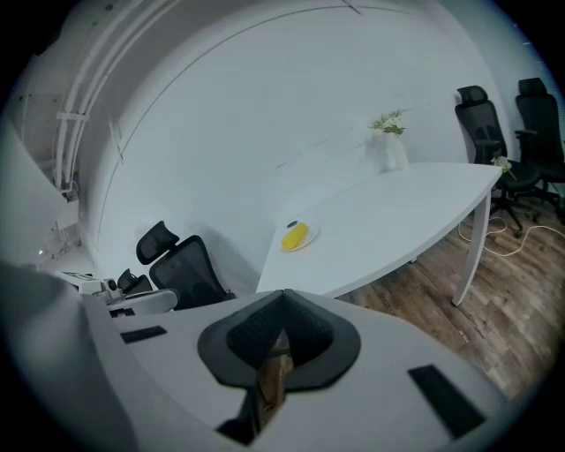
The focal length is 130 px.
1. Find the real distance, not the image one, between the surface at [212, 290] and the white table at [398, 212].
105.5 cm
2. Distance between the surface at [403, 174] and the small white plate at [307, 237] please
59.2 cm
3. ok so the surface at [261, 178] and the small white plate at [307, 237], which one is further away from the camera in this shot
the surface at [261, 178]
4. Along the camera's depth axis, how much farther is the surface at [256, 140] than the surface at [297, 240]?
23.1 cm
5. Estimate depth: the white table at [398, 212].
30.8 cm
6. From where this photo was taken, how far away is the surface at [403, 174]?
50.6 cm
